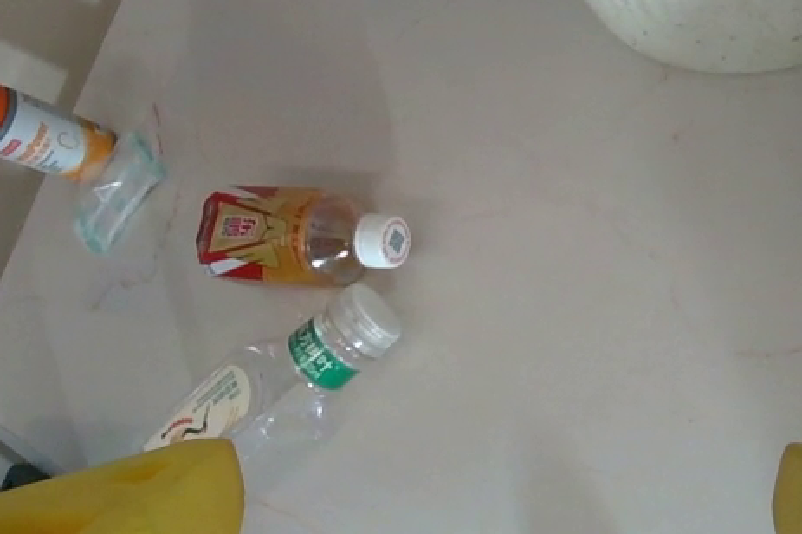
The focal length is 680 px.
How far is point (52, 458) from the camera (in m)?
0.505
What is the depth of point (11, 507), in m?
0.071
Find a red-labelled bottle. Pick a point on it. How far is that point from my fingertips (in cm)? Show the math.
Where the fingertips would meet: at (508, 475), depth ≈ 9.4 cm
Red-labelled bottle: at (278, 238), depth ≈ 38.0 cm
Ahead = object depth - fingertip depth = 38.0 - 9.4 = 28.6 cm
Right of the fingertips ≈ -12.5 cm
Down from the fingertips ≈ -3.0 cm
Total distance = sqrt(ahead^2 + right^2 + down^2) = sqrt(28.6^2 + (-12.5)^2 + (-3.0)^2) = 31.4 cm
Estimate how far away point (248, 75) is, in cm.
52.6
